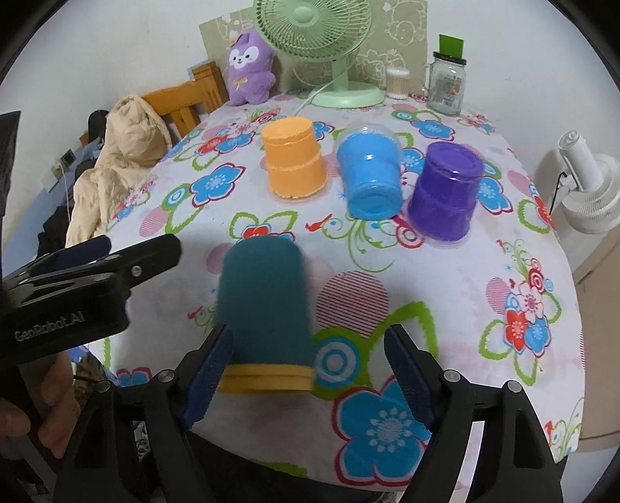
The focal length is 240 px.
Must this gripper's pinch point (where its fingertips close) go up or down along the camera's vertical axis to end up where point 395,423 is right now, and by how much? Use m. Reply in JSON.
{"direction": "down", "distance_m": 0.075}

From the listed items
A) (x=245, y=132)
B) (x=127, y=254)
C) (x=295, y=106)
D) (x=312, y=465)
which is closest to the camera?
(x=127, y=254)

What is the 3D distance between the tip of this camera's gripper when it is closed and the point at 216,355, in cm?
5.5

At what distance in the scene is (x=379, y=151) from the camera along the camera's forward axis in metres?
0.201

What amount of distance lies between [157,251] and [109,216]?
18.82 inches

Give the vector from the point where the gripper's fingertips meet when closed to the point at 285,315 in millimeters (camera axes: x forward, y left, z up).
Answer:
(9, 15, 6)

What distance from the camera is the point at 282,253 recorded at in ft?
0.546

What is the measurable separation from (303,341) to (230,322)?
45mm

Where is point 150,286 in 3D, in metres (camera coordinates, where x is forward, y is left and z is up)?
(0.228, 0.178, -0.025)

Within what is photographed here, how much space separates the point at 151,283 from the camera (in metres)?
0.230

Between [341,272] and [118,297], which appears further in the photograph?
[341,272]

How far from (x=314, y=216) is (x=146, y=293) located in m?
0.207

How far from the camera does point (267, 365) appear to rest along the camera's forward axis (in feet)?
0.383

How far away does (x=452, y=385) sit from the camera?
64 millimetres

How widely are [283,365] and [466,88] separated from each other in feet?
2.345

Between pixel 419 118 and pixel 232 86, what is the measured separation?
0.459 m

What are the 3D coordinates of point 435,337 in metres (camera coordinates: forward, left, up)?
(0.162, -0.100, -0.057)

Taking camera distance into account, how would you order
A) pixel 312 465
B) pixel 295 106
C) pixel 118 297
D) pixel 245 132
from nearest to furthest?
pixel 118 297, pixel 312 465, pixel 245 132, pixel 295 106

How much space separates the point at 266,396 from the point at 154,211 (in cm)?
30.9

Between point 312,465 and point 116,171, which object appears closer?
point 312,465

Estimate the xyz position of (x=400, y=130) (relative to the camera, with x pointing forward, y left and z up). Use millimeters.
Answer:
(335, -157, 227)

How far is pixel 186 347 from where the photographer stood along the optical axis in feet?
0.607

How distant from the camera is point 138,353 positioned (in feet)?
0.606

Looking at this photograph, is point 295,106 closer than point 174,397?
No

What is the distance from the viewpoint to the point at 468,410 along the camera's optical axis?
5.2cm

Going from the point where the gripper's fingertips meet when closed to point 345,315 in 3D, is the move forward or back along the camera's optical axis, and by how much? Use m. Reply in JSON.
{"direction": "forward", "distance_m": 0.055}

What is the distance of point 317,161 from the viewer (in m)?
0.233
